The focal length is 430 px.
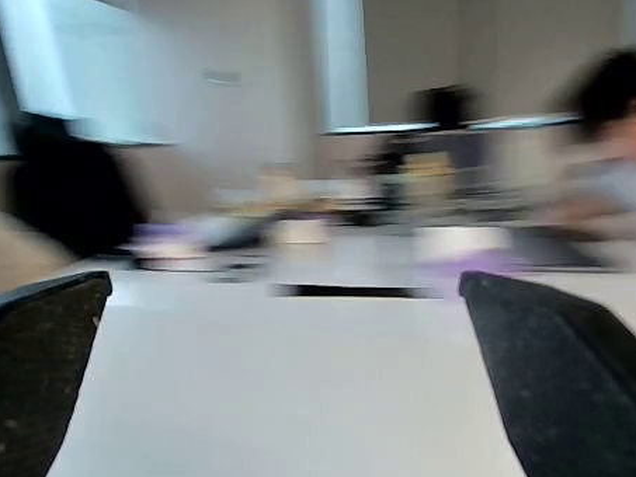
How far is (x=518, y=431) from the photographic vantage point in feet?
0.254

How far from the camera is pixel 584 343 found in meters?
0.063

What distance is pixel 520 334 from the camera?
0.250 ft

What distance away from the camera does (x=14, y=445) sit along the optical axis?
0.066 metres

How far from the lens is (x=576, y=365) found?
63 mm

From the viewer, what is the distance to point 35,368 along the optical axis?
2.79 inches
